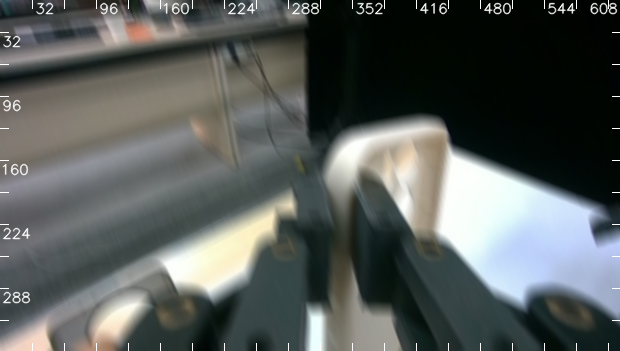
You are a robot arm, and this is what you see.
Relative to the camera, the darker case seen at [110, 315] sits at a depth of 22 cm.
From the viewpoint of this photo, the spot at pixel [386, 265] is 8 cm away.
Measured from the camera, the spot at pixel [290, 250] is 7 cm away.
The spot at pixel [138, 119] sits 148 cm from the camera.
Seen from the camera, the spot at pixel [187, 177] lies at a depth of 181 cm.
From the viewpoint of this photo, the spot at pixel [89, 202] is 166 cm away.
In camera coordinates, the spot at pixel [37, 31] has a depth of 146 cm.
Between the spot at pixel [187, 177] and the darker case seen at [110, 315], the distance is 169 cm.
